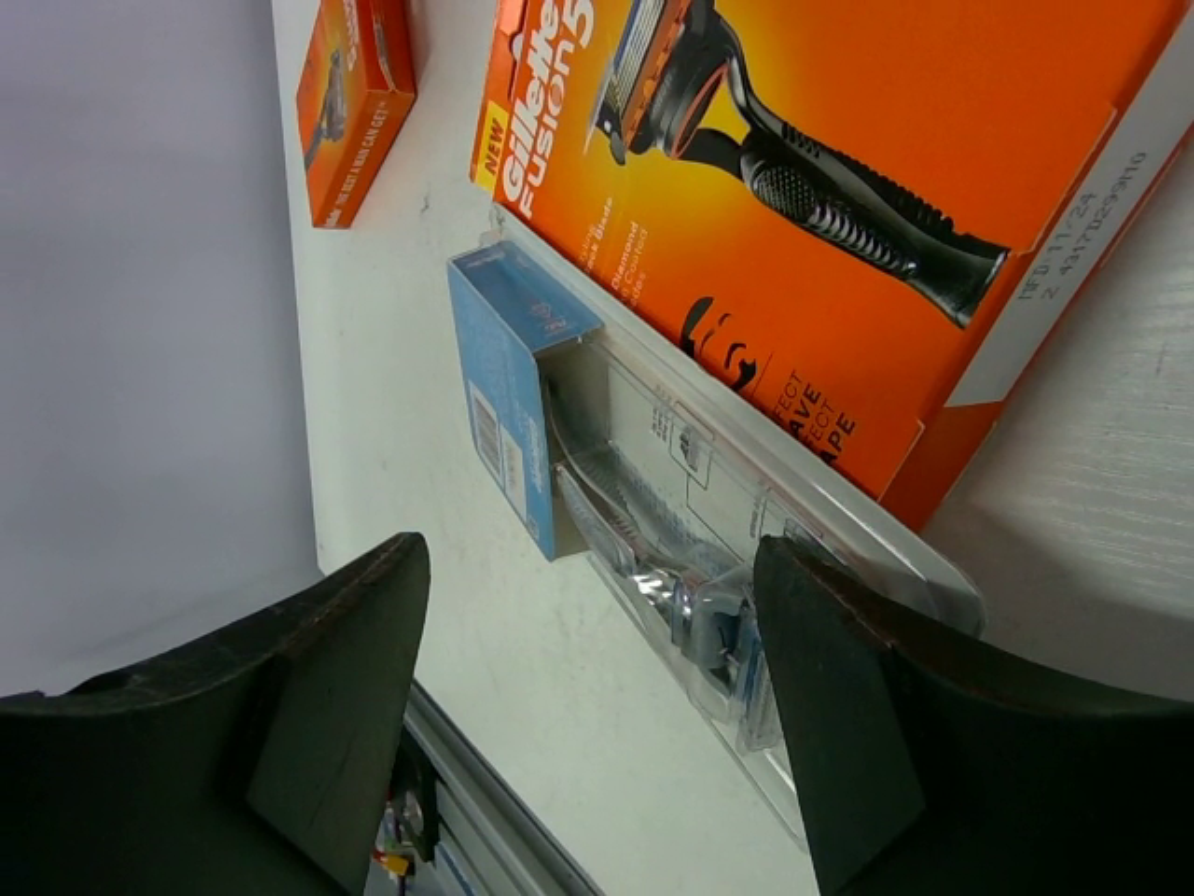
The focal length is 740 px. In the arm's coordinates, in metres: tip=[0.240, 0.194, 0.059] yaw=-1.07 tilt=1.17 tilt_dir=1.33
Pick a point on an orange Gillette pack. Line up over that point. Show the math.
Orange Gillette pack: pixel (855, 200)
Spot straight below the gripper: (717, 513)
Offset right in the picture ~ 0.033 m
Offset up in the picture ~ 0.065 m
Picture right, in the arm's axes = (cos(yaw), sin(yaw)) = (cos(-1.07), sin(-1.07)) = (0.480, -0.877)
Picture up, in the arm's axes = (-sin(yaw), cos(yaw)) = (0.877, 0.480)
Move = offset right * picture right + offset up * picture up = 0.033 * (0.480, -0.877) + 0.065 * (0.877, 0.480) = (0.073, 0.002) m
Target = tip + move = (0.240, 0.194) + (0.073, 0.002) = (0.313, 0.196) m
Length of the move = sqrt(0.073**2 + 0.002**2) = 0.073 m
Already lined up (within 0.02 m)? 0.073 >= 0.02, so no
